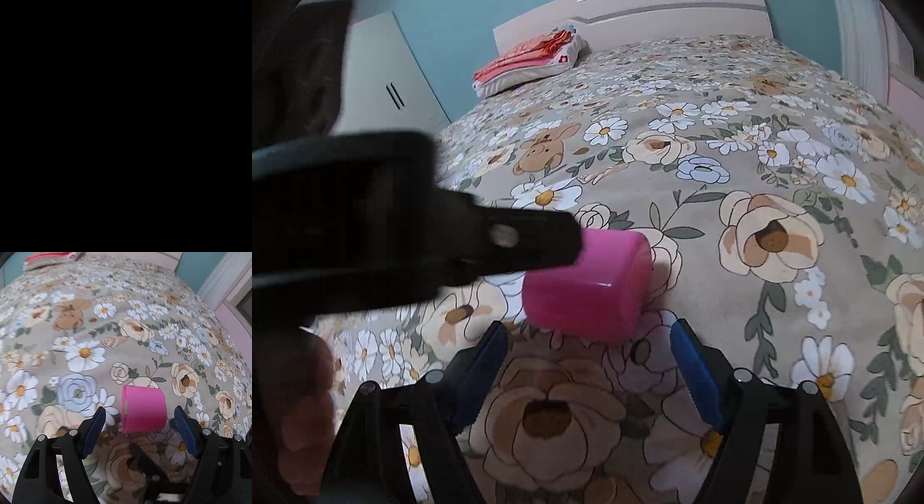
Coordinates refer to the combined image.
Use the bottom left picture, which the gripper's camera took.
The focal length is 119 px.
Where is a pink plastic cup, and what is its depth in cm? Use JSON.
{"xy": [143, 409], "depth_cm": 14.1}
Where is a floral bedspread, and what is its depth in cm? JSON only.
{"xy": [82, 330], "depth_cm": 21.9}
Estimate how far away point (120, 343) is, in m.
0.231
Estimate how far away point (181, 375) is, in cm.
24.6
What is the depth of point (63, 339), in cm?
19.3
